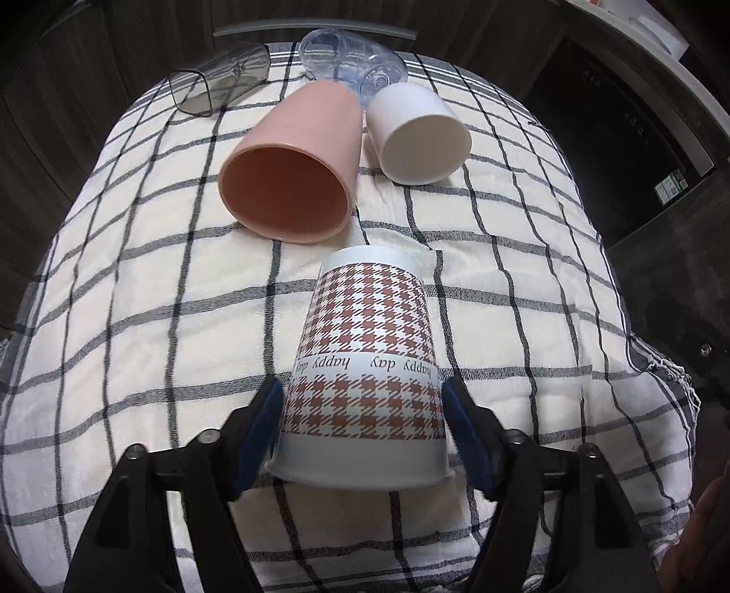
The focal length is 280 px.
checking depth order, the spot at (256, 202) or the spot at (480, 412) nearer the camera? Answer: spot at (480, 412)
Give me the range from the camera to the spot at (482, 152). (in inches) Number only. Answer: 9.2
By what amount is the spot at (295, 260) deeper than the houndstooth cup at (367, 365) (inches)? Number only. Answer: 3.0
